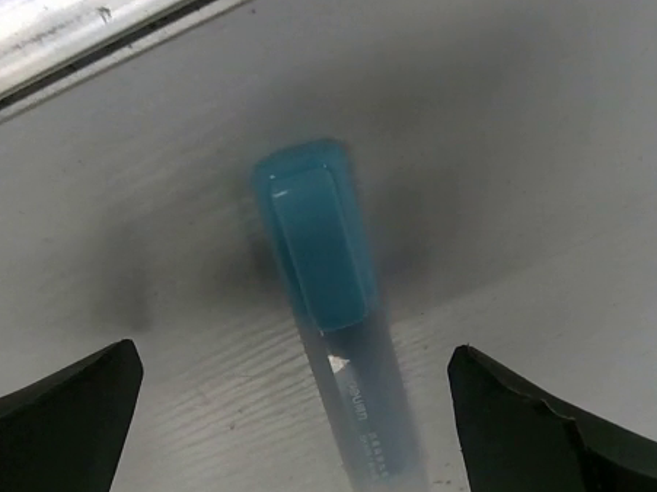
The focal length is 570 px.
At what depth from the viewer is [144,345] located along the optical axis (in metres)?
0.16

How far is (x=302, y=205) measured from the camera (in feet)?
0.44

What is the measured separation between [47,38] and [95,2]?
1.4 cm

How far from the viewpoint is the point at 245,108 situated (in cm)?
14.0

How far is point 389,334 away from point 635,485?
102mm

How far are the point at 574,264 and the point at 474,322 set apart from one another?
33 mm

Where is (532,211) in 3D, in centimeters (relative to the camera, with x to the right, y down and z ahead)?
(5.5, -0.9, 15.7)

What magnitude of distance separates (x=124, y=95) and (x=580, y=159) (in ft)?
0.38

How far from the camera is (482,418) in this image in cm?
11.8

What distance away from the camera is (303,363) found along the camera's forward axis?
6.42 inches

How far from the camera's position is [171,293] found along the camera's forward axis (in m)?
0.15

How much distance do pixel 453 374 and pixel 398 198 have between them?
0.156ft

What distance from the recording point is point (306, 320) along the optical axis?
6.23 inches

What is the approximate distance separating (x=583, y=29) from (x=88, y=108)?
12.1 cm

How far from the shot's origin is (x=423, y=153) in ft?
0.49

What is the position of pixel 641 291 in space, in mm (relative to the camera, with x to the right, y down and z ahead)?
(92, 14, 168)

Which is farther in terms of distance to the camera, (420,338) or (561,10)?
(420,338)

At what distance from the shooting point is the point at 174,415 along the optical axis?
16.4 centimetres

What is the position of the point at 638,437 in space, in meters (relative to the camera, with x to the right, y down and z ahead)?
(0.048, 0.029, 0.086)

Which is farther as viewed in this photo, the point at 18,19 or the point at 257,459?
the point at 257,459

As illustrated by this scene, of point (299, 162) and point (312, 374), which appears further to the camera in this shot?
point (312, 374)
